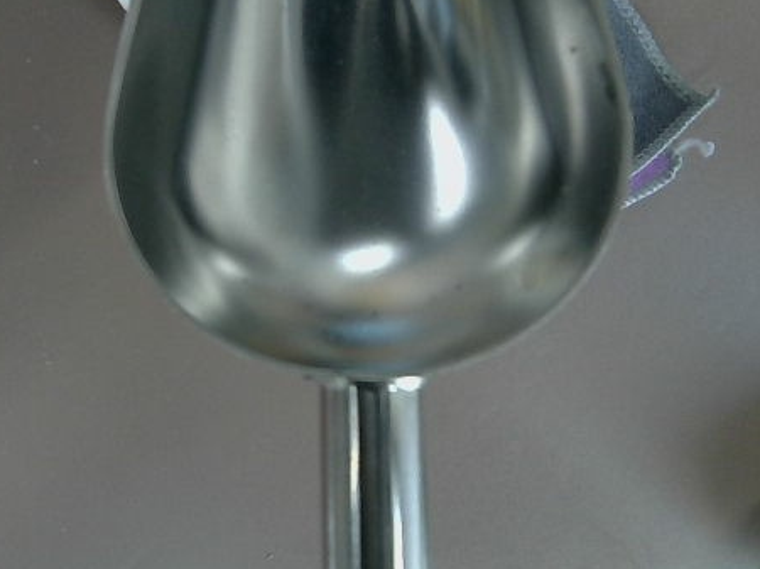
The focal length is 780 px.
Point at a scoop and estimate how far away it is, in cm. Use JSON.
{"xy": [372, 124], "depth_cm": 12.7}
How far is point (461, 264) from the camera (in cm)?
12.7
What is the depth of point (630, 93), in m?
0.317
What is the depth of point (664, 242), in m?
0.346
